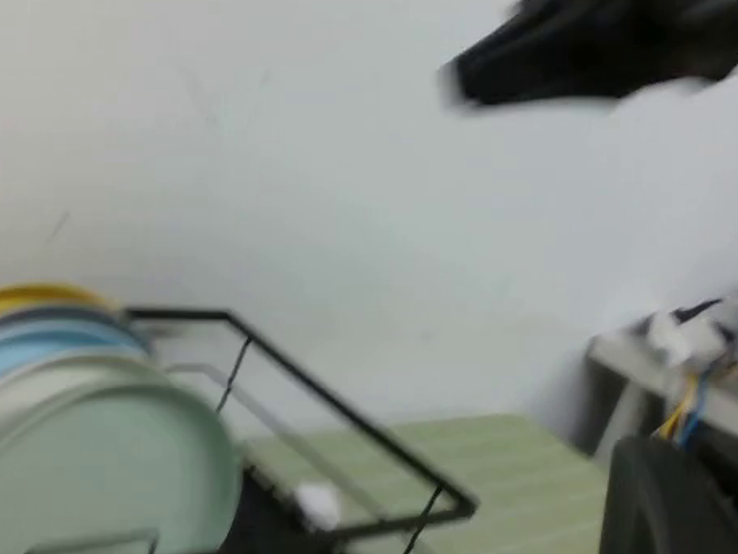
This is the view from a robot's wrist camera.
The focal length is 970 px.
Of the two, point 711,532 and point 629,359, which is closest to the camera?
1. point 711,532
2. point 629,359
1

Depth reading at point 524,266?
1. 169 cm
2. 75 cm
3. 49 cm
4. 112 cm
4

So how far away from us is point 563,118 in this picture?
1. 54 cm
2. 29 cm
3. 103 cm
3

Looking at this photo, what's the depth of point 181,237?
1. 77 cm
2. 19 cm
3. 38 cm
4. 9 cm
1

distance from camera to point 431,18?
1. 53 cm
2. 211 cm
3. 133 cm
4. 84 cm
4

